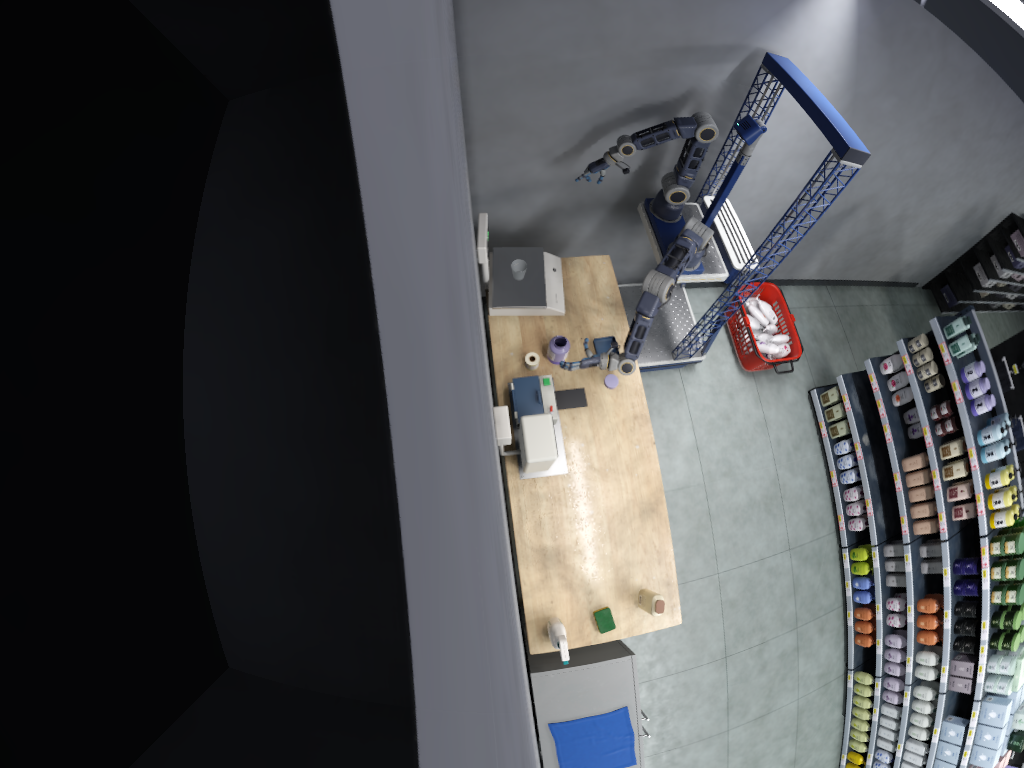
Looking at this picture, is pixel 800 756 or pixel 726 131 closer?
pixel 726 131

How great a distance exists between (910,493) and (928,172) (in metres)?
2.092

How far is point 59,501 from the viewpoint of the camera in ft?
0.175

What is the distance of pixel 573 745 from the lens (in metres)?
1.224

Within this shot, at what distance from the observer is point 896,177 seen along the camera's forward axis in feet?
5.350

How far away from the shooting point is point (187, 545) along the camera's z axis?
100 millimetres

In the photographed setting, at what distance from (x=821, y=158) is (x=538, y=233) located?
5.557 feet

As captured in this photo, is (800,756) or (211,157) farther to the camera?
(800,756)

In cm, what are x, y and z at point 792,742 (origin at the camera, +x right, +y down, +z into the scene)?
(206.4, 263.8, 176.4)

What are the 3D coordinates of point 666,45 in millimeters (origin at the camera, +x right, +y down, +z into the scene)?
(570, -1249, 1117)

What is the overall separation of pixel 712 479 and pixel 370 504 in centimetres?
262.1

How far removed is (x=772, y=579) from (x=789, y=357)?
1.541 metres

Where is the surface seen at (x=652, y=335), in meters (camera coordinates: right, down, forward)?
(0.903, -0.312, 2.578)

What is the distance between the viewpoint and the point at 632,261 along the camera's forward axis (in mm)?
2539

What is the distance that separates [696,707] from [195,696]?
3.015 meters

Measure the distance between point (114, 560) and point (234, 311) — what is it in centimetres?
11.2

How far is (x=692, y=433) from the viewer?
2553mm

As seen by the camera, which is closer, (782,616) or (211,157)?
(211,157)

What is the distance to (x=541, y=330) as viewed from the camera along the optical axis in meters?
1.804

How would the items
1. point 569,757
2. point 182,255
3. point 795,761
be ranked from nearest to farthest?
point 182,255 → point 569,757 → point 795,761

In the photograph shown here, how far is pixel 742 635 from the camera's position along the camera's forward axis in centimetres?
210.2

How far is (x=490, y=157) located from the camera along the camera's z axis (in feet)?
5.371

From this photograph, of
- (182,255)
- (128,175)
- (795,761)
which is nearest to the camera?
(128,175)
